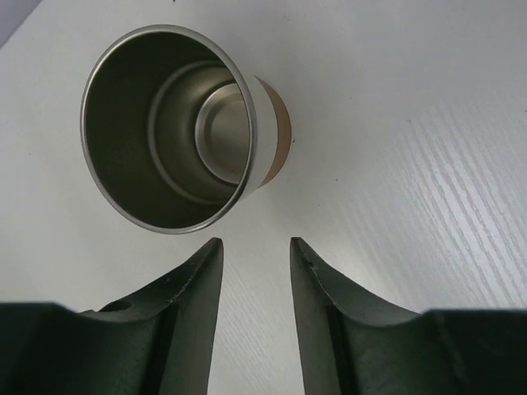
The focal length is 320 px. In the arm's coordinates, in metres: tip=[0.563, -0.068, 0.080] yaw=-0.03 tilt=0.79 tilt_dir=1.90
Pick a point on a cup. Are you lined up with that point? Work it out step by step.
Cup: at (184, 131)
Spot straight below the gripper: (286, 220)
Error right in the image ≈ -0.062 m
Error up in the image ≈ 0.054 m
Image right, in the arm's axes = (cos(yaw), sin(yaw)) = (cos(-0.03), sin(-0.03)) = (1.000, -0.030)
Image up, in the arm's axes = (-sin(yaw), cos(yaw)) = (0.030, 1.000)
Move = error right × image right + error up × image up = -0.062 × (1.000, -0.030) + 0.054 × (0.030, 1.000) = (-0.060, 0.056) m
Goal = tip + move = (0.563, -0.068) + (-0.060, 0.056) = (0.503, -0.012) m
Length of the move = √((-0.060)² + 0.056²) = 0.082 m
Lined up (within 0.02 m)? 0.082 ≥ 0.02, so no
